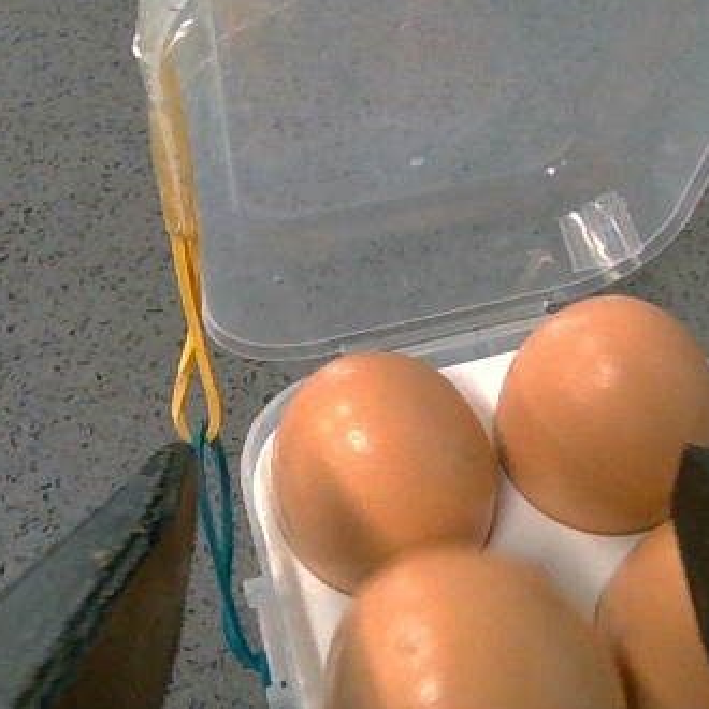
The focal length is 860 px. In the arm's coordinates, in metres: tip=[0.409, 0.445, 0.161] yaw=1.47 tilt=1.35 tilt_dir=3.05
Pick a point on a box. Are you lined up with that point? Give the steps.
Box: pixel (460, 69)
Going straight down, the gripper lands at: (406, 607)
Gap right in the picture ≈ 0.010 m
Gap up in the picture ≈ 0.072 m
Picture right, in the arm's axes = (cos(yaw), sin(yaw)) = (cos(1.47), sin(1.47)) = (0.101, 0.995)
Picture up, in the arm's axes = (-sin(yaw), cos(yaw)) = (-0.995, 0.101)
Move = gap right × picture right + gap up × picture up = 0.010 × (0.101, 0.995) + 0.072 × (-0.995, 0.101) = (-0.071, 0.017) m
Target = tip + move = (0.409, 0.445) + (-0.071, 0.017) = (0.338, 0.462) m
Length of the move = √((-0.071)² + 0.017²) = 0.073 m
Lined up (within 0.02 m)? 0.073 ≥ 0.02, so no
